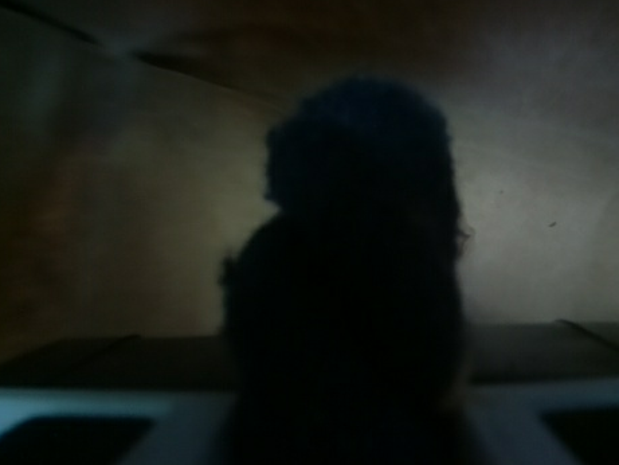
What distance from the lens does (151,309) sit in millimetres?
126

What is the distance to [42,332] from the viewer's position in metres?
0.134

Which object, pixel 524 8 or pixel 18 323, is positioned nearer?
pixel 524 8

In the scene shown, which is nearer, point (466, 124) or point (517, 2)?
point (517, 2)

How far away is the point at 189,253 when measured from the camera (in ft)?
0.401

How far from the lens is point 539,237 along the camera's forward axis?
0.337 feet

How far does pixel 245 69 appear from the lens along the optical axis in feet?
0.355

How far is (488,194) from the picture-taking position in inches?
4.13

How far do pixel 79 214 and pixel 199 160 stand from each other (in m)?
0.040

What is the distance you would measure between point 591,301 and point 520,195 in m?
0.030

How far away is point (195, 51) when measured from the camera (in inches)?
4.23

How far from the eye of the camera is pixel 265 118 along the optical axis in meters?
0.114

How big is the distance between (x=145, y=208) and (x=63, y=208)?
0.084ft

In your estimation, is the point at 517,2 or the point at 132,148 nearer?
the point at 517,2

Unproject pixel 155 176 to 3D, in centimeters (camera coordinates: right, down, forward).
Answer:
(-4.3, -1.5, 12.3)

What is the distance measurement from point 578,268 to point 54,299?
0.469 feet

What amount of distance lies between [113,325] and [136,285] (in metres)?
0.014

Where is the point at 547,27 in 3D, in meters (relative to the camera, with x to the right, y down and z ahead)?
(0.045, -0.038, 0.078)

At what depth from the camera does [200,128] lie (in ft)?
0.389

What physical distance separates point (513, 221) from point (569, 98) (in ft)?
0.100

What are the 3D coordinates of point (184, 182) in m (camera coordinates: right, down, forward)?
(-0.034, -0.014, 0.121)
